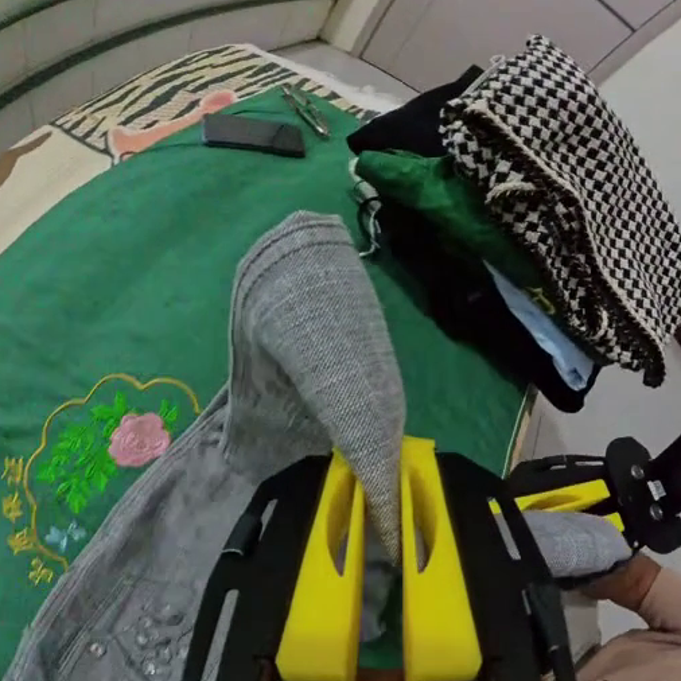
Operator: Which is the closer of the two, the surface at (62, 421) or the surface at (420, 263)? Tell me briefly.
Robot: The surface at (62, 421) sits closer.
Operator: Is distance camera to the surface at (454, 397) smaller than 90 cm?
Robot: Yes.
Operator: What's the depth to the surface at (642, 404)? Tell me briefly.
Robot: Close to 195.2 cm.
Operator: between the surface at (74, 528) and the surface at (285, 201) which is further from camera
Tell me briefly.
Robot: That's the surface at (285, 201).
